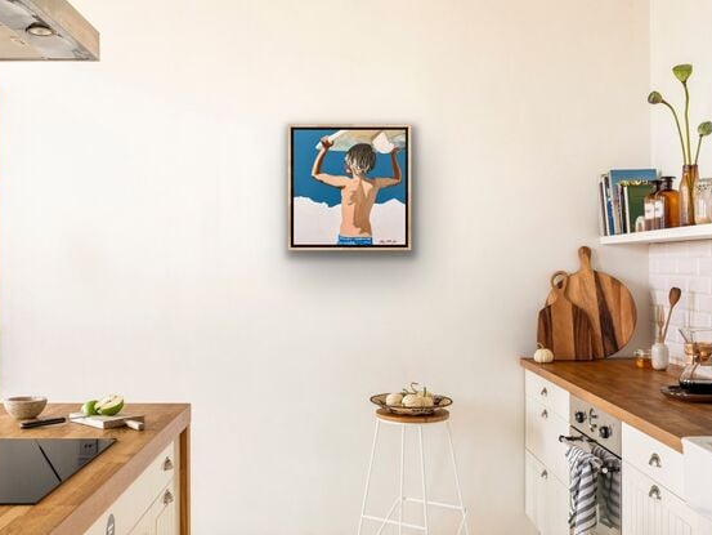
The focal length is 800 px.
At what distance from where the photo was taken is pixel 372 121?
4032mm

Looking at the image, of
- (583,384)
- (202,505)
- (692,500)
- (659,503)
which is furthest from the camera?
(202,505)

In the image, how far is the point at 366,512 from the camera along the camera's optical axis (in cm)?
401

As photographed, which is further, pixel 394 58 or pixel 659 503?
pixel 394 58

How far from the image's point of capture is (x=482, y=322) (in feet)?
13.2

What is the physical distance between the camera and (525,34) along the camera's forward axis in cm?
407

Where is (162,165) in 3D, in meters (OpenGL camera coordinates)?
(-0.97, 0.51, -4.03)

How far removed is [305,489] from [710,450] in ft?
8.64

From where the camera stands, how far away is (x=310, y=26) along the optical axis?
4045mm

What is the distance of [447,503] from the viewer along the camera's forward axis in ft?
13.2

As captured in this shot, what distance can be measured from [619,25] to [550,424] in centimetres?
204

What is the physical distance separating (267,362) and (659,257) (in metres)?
2.00

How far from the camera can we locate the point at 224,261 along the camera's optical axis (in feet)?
13.2

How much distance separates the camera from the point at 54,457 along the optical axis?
1.99 m

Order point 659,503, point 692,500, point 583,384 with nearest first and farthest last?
point 692,500 < point 659,503 < point 583,384

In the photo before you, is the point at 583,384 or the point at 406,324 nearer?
the point at 583,384

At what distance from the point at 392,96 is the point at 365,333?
1197 mm

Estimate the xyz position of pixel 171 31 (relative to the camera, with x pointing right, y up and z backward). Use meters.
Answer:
(-0.93, 1.19, -4.05)

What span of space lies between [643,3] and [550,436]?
221 cm

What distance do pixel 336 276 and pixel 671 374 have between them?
5.29 ft

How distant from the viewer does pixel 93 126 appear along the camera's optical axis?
4029 mm

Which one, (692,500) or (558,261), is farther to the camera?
(558,261)

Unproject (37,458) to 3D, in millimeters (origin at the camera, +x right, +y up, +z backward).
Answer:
(-784, -470, -1976)
